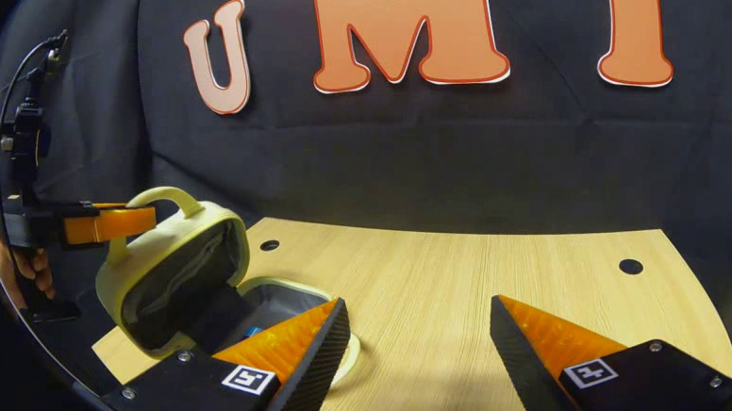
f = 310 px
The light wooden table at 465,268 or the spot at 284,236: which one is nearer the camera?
The light wooden table at 465,268
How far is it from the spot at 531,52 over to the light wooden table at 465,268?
46.8 cm
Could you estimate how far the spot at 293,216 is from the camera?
81.8 cm
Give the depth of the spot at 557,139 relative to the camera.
44.7 cm
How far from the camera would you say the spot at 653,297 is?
33.4 cm
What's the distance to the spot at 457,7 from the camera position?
36.9 cm
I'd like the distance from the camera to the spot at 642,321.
30.6 cm
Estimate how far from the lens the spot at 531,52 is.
37.2 cm
